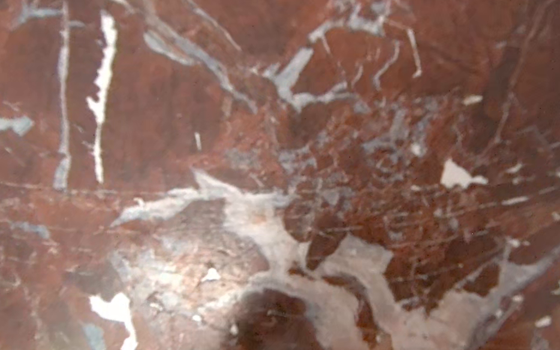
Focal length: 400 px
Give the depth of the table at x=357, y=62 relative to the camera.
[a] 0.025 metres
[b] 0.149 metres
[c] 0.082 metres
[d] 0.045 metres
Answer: c
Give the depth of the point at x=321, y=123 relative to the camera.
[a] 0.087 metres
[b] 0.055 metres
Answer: a
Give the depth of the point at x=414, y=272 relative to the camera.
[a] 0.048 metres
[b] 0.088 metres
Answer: b
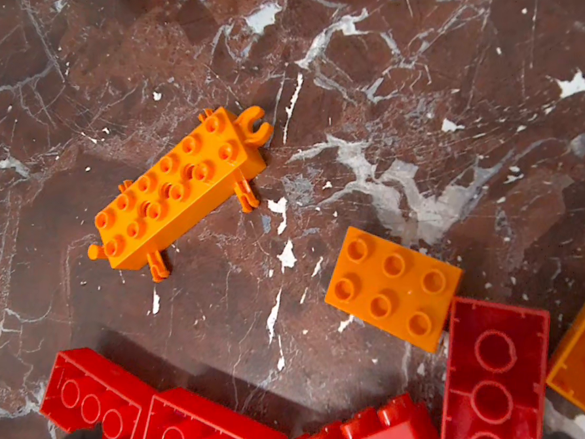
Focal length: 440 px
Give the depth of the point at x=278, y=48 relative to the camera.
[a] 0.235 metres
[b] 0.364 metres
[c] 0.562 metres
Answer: a
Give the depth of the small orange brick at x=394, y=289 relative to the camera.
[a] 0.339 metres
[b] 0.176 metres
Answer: b
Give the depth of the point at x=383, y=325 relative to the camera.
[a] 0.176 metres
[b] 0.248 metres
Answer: a
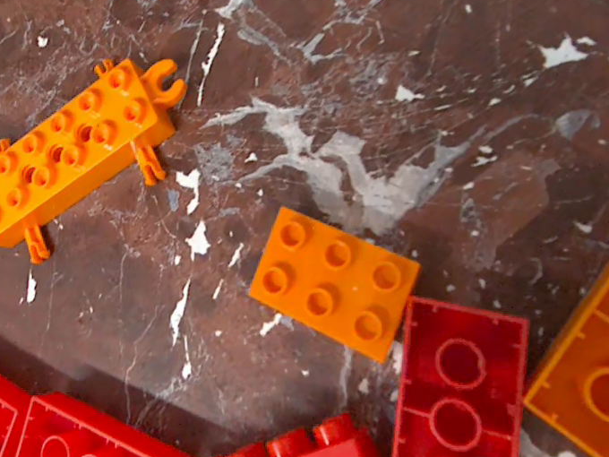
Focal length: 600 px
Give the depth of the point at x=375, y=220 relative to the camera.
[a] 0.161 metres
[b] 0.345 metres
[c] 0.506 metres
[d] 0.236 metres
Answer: d
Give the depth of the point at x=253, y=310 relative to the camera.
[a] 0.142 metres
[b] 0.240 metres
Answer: b
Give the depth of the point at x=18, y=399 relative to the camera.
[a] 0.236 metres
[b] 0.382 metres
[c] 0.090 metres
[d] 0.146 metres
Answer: a
